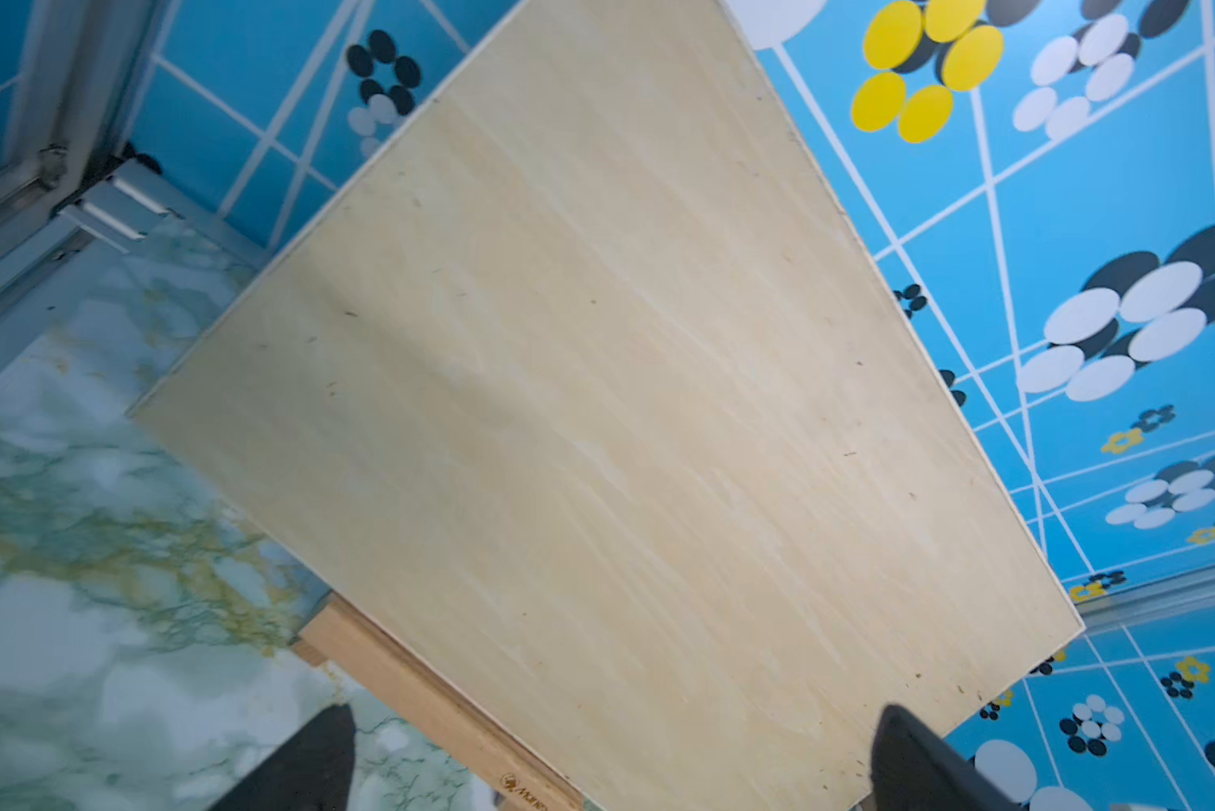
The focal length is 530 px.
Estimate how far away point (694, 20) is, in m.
0.209
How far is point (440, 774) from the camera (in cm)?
32.3
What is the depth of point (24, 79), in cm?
29.3
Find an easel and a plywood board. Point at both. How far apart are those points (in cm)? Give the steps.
Easel: at (341, 637), depth ≈ 27.7 cm
Plywood board: at (574, 403), depth ≈ 25.1 cm
Gap across the image ≈ 16.7 cm
Depth gap = 27.7 - 25.1 = 2.6 cm
Total distance = √(gap across the image² + depth gap²) = √(16.7² + 2.6²) = 16.9 cm
